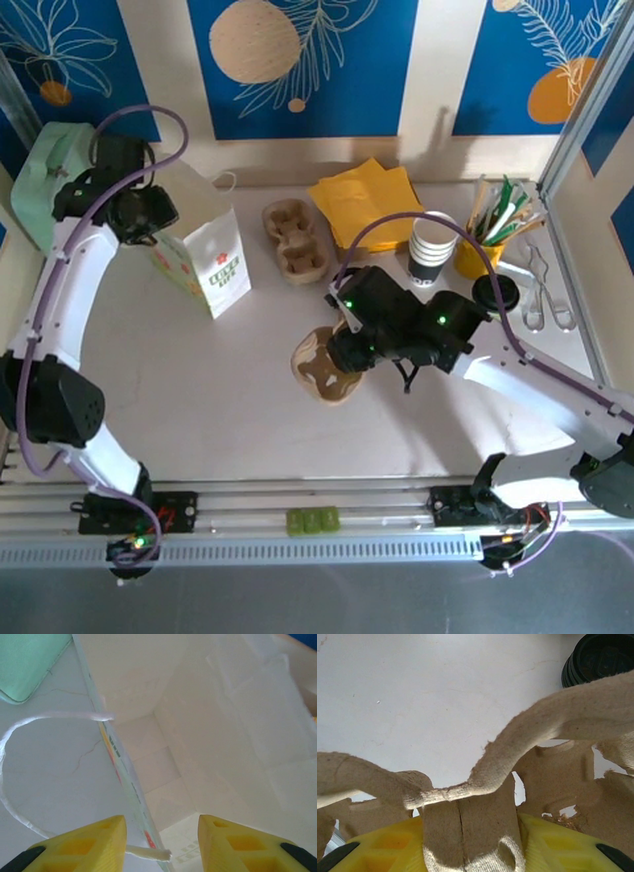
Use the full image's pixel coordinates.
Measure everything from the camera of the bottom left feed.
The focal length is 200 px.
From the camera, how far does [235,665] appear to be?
15.7cm

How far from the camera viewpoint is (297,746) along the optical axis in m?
0.14

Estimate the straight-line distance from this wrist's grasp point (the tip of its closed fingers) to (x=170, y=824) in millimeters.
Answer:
277

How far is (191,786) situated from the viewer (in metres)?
0.35

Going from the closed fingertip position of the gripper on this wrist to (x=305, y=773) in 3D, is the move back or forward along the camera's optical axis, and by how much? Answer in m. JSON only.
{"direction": "forward", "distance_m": 0.044}

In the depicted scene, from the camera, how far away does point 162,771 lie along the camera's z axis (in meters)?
0.37

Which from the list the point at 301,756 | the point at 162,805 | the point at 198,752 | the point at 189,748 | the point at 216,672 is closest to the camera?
the point at 301,756

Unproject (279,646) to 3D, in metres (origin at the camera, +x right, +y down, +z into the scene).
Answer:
(0.218, -0.193, 0.349)

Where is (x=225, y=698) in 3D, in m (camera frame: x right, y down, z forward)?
(0.064, -0.052, 0.187)

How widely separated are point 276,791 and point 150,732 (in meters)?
0.25

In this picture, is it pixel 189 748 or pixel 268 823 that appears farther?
pixel 189 748

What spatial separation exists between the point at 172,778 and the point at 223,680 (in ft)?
0.74

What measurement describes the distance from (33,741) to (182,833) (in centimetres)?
30.4

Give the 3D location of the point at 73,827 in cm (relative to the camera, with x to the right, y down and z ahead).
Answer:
(-13.9, 12.1, 31.5)

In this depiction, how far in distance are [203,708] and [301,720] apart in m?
0.11

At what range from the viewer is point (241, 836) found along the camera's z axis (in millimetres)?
70

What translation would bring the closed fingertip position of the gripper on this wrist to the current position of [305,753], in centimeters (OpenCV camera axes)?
(10.0, -3.4, 3.9)

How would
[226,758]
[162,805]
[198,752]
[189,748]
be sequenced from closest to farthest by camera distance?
[226,758] → [198,752] → [189,748] → [162,805]

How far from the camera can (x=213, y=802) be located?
29.0 centimetres

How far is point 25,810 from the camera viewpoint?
0.30 metres

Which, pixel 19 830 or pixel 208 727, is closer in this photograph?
pixel 208 727

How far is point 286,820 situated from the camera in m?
0.17

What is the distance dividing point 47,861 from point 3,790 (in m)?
0.32

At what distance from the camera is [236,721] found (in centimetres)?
18.2

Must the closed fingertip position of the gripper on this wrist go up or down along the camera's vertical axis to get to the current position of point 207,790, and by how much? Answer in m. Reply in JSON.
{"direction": "down", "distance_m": 0.023}

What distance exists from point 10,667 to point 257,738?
31.6 cm

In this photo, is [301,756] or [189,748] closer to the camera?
[301,756]
